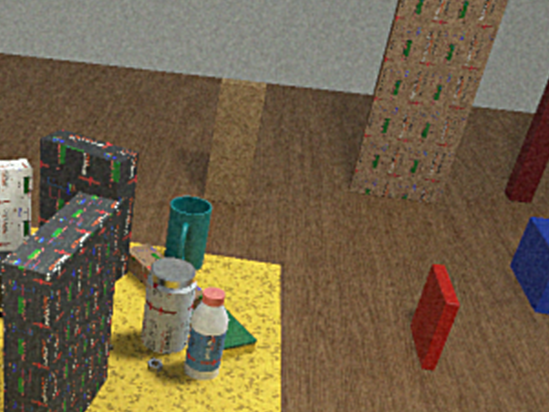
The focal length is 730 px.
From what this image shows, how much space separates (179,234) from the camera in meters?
1.249

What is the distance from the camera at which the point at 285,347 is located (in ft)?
8.594

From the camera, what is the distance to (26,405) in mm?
768

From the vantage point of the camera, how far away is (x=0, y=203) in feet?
3.789

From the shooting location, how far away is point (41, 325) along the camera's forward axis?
2.356ft

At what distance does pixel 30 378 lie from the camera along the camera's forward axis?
75.1cm

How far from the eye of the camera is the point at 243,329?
1.113m

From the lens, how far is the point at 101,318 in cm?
88.4

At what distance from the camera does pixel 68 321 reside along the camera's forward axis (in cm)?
76.8
